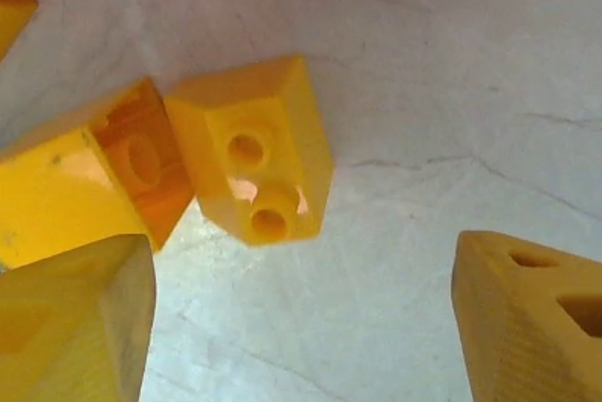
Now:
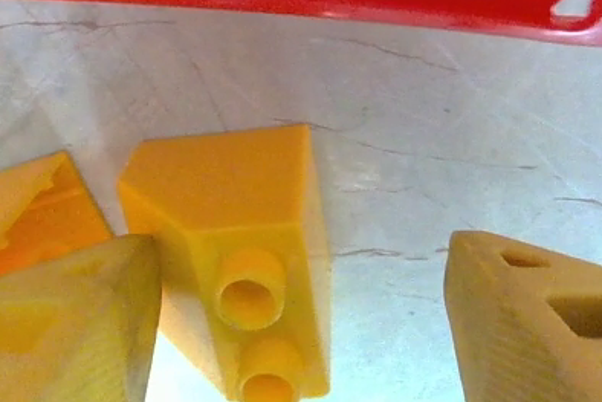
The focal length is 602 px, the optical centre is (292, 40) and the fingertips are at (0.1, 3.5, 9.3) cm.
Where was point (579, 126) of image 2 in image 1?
[531, 53]
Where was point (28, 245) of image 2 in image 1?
[120, 133]
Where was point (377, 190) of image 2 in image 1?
[377, 110]
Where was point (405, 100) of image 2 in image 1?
[394, 36]
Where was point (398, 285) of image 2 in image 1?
[399, 191]
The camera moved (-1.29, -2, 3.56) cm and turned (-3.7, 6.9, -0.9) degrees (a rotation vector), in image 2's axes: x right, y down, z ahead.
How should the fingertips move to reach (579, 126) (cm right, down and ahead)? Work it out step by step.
In image 1: (531, 53)
Lens distortion: small
With the camera's turn undone = (531, 53) rotated by (3.7, -6.9, 0.9) degrees = (451, 17)
Parallax in x = 451 - 579 = -128 px
Pixels from centre = 451 - 292 = 159 px
Depth = (focal length * move right - pixels from centre * move ahead) / parallax = (602 * (-1.29) - 159 * 3.56) / (-128) = (-776.58 - 566.04) / (-128) = -1342.62 / (-128) = 10.5 cm
Right of the camera = (x - centre x) * depth / focal length = (579 - 292) * 10.5 / 602 = 5.0 cm
Down from the camera = (y - centre y) * depth / focal length = (126 - 40) * 10.5 / 602 = 1.5 cm
Offset = (right, down, depth) - fingertips = (5.0, 1.5, 10.5) - (0.1, 3.5, 9.3) = (4.9, -2.0, 1.2) cm
Would closing now pinch that exact spot? no
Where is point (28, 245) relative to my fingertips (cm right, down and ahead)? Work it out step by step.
In image 1: (120, 133)
Lens distortion: small
With the camera's turn undone = (120, 133) rotated by (3.7, -6.9, 0.9) degrees = (39, 93)
Parallax in y = 93 - 245 = -152 px
Pixels from centre = 93 - 40 = 53 px
Depth = (focal length * move down - pixels from centre * move ahead) / parallax = (602 * (-2) - 53 * 3.56) / (-152) = (-1204 - 188.68) / (-152) = -1392.68 / (-152) = 9.2 cm
Right of the camera = (x - centre x) * depth / focal length = (28 - 292) * 9.2 / 602 = -4.0 cm
Down from the camera = (y - centre y) * depth / focal length = (245 - 40) * 9.2 / 602 = 3.1 cm
Offset = (right, down, depth) - fingertips = (-4.0, 3.1, 9.2) - (0.1, 3.5, 9.3) = (-4.1, -0.4, -0.1) cm
Would closing now pinch that exact spot? maybe
